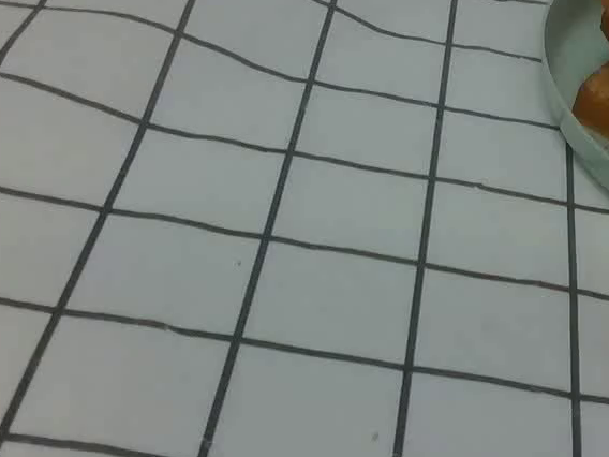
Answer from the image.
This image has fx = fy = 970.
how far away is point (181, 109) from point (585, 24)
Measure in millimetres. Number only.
164

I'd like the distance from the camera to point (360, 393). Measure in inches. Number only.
9.5

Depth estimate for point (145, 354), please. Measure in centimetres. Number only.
24.2

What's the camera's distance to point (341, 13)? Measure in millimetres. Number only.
354

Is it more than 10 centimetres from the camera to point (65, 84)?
Yes

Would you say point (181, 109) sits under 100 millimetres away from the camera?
No

